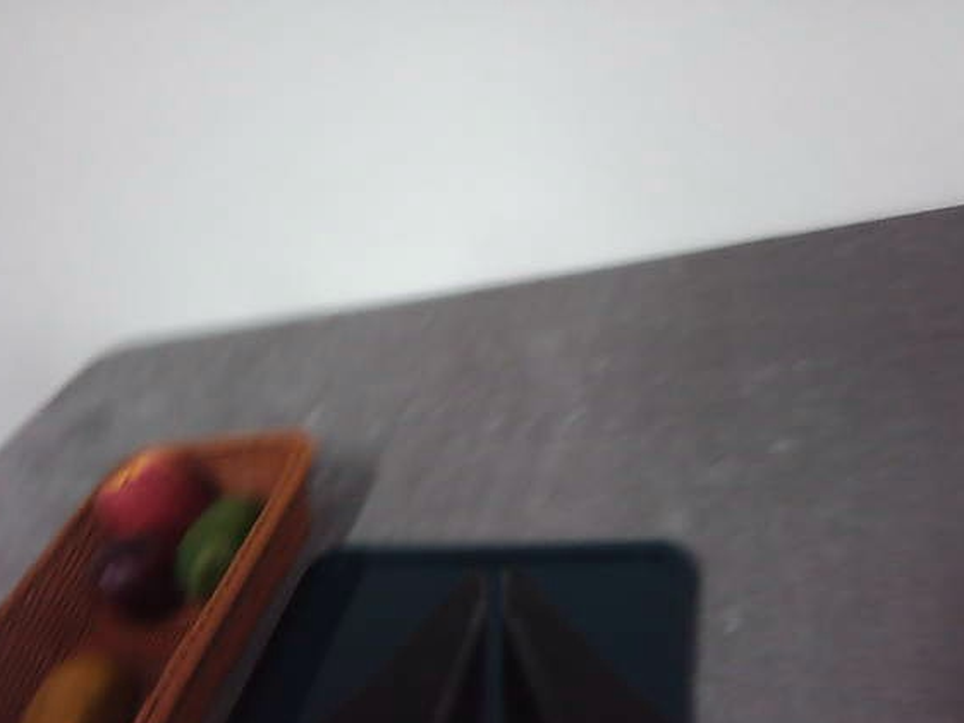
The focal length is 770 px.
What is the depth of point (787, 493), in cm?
47.1
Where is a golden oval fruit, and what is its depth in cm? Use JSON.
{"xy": [222, 545], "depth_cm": 51.8}
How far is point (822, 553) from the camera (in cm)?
43.1
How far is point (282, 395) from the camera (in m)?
0.765
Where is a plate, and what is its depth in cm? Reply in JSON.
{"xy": [616, 601], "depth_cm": 44.5}
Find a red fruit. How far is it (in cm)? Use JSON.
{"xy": [152, 493], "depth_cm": 57.0}
